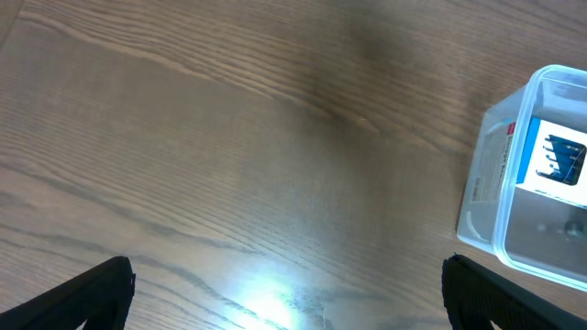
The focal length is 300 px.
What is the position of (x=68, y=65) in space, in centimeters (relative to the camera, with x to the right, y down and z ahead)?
(-30.0, -13.3, 39.0)

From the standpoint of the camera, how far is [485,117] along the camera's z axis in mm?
353

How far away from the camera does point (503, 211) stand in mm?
252

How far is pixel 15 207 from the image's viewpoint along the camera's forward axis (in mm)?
368

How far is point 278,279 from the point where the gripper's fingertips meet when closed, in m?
0.269

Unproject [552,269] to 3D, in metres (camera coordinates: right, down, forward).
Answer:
(0.283, 0.115, 0.324)

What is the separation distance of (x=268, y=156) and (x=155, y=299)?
0.705ft

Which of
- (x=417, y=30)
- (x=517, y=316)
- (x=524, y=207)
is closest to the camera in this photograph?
(x=517, y=316)

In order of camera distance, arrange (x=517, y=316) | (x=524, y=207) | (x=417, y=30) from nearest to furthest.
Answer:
(x=517, y=316) < (x=524, y=207) < (x=417, y=30)

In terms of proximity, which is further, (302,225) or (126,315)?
(302,225)

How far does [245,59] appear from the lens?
381 millimetres

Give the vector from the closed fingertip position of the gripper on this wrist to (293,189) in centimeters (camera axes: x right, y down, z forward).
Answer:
(-0.1, -0.5, 26.2)

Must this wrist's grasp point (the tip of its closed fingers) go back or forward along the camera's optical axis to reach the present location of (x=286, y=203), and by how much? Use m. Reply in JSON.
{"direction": "forward", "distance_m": 0.260}

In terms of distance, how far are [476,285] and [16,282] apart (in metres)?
0.488

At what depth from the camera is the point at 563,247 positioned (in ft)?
1.104

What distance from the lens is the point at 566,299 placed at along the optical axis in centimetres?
32.9

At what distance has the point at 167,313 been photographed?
345 millimetres

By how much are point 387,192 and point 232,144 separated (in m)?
0.196

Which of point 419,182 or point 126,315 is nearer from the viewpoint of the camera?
point 126,315

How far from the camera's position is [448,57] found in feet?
1.214

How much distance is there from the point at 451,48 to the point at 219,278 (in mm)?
400

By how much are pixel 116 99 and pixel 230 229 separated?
0.737 feet

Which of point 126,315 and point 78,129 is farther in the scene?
point 78,129

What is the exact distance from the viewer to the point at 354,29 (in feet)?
1.246

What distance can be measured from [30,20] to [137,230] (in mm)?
324

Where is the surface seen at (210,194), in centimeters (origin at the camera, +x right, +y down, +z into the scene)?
(-10.3, 3.5, 36.1)

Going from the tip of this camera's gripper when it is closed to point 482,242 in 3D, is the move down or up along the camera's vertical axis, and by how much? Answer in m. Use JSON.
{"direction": "down", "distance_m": 0.039}
